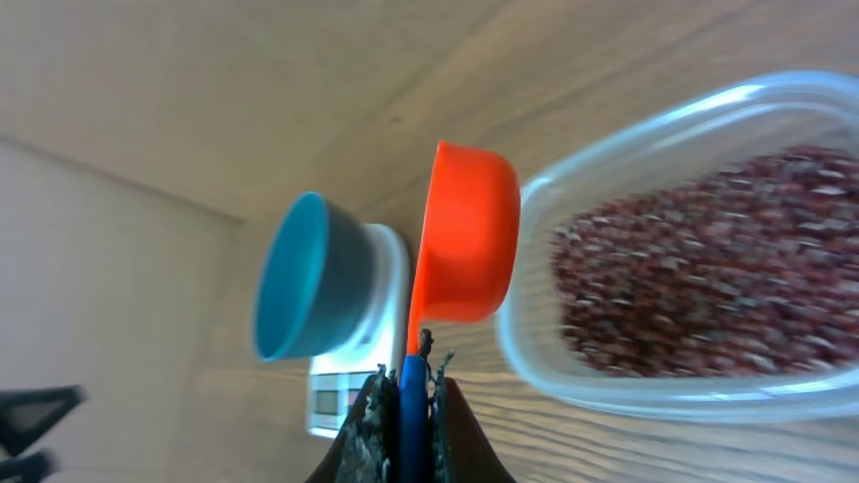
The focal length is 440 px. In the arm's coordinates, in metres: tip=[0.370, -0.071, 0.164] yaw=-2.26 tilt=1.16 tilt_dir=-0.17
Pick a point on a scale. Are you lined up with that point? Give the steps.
Scale: at (344, 366)
Where the gripper would land if lowered vertically: (719, 438)
Offset right in the image ≈ -0.320 m
Offset up in the image ≈ 0.081 m
Image right, in the arm's axes = (cos(yaw), sin(yaw)) = (cos(-2.26), sin(-2.26)) = (-0.636, -0.772)
Image up, in the arm's axes = (-sin(yaw), cos(yaw)) = (0.772, -0.636)
Move = offset right × image right + offset up × image up = -0.320 × (-0.636, -0.772) + 0.081 × (0.772, -0.636) = (0.266, 0.196) m
New position = tip + move = (0.370, -0.071) + (0.266, 0.196) = (0.636, 0.125) m
Length of the move = √(0.266² + 0.196²) = 0.330 m
Lined up (within 0.02 m)? 0.330 ≥ 0.02, so no
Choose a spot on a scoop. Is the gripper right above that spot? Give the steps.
Scoop: at (466, 254)
Where the gripper would land if lowered vertically: (719, 438)
Offset right in the image ≈ 0.000 m
Offset up in the image ≈ 0.041 m
Image right, in the arm's axes = (cos(yaw), sin(yaw)) = (cos(-2.26), sin(-2.26)) = (-0.636, -0.772)
Image up, in the arm's axes = (-sin(yaw), cos(yaw)) = (0.772, -0.636)
Move = offset right × image right + offset up × image up = 0.000 × (-0.636, -0.772) + 0.041 × (0.772, -0.636) = (0.032, -0.026) m
New position = tip + move = (0.370, -0.071) + (0.032, -0.026) = (0.402, -0.097) m
Length of the move = √(0.032² + (-0.026)²) = 0.041 m
Lined up (within 0.02 m)? 0.041 ≥ 0.02, so no
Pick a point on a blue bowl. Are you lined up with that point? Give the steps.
Blue bowl: at (299, 329)
Where the gripper would land if lowered vertically: (719, 438)
Offset right in the image ≈ -0.258 m
Offset up in the image ≈ 0.090 m
Image right, in the arm's axes = (cos(yaw), sin(yaw)) = (cos(-2.26), sin(-2.26)) = (-0.636, -0.772)
Image up, in the arm's axes = (-sin(yaw), cos(yaw)) = (0.772, -0.636)
Move = offset right × image right + offset up × image up = -0.258 × (-0.636, -0.772) + 0.090 × (0.772, -0.636) = (0.234, 0.142) m
New position = tip + move = (0.370, -0.071) + (0.234, 0.142) = (0.604, 0.071) m
Length of the move = √(0.234² + 0.142²) = 0.274 m
Lined up (within 0.02 m)? 0.274 ≥ 0.02, so no
